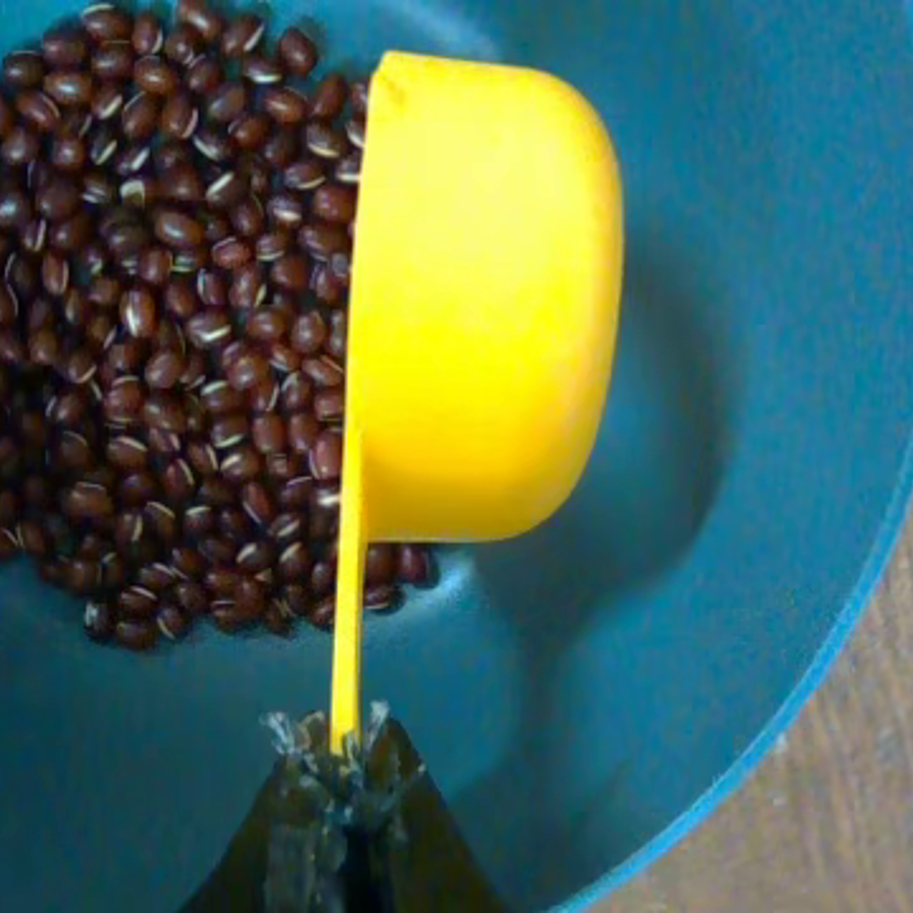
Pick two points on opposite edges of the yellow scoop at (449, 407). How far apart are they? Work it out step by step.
Real size ≈ 3.1 cm
Edges: (348, 401), (596, 418)
Size in pixels = √((596 - 348)² + (418 - 401)²) = 249 px
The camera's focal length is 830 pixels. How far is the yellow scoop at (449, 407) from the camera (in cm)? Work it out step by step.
Distance from the camera = focal length · real size / size in pixels = 830 · 3.1 / 249 = 10.3 cm
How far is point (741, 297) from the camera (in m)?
0.11
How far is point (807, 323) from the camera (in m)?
0.10
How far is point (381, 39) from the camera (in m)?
0.14
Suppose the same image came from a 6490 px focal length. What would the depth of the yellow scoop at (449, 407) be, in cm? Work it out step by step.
Distance from the camera = focal length · real size / size in pixels = 6490 · 3.1 / 249 = 80.8 cm
